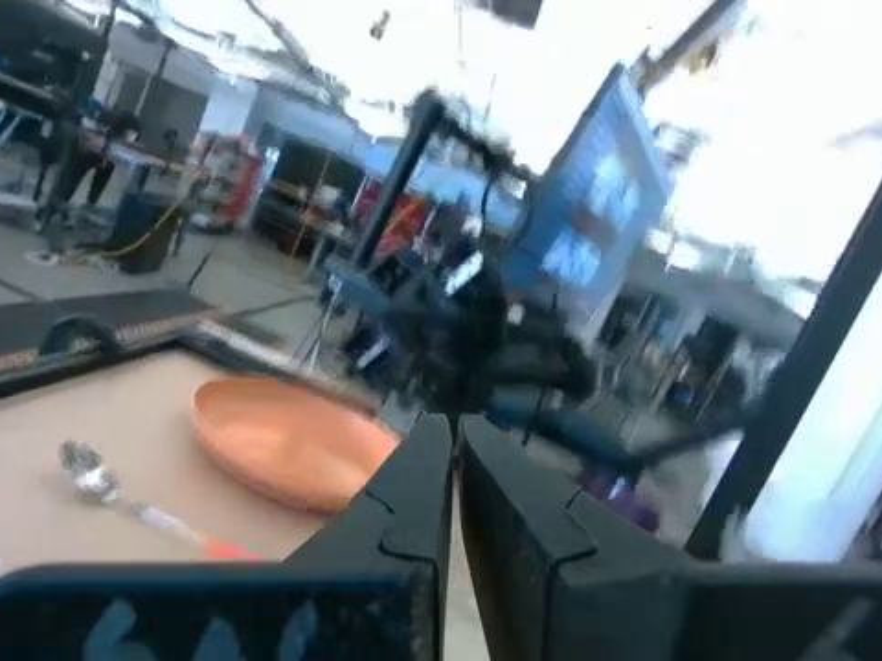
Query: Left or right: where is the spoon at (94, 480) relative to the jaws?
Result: Left
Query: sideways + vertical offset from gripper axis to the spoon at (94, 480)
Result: 23.5 centimetres left / 19.2 centimetres down
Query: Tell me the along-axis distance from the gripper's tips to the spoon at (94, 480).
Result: 27.5 centimetres
